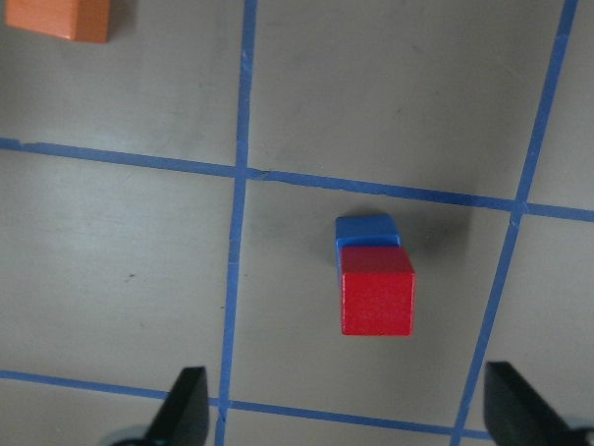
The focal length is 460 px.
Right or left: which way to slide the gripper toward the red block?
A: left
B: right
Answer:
B
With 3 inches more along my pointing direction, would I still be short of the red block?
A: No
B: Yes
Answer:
B
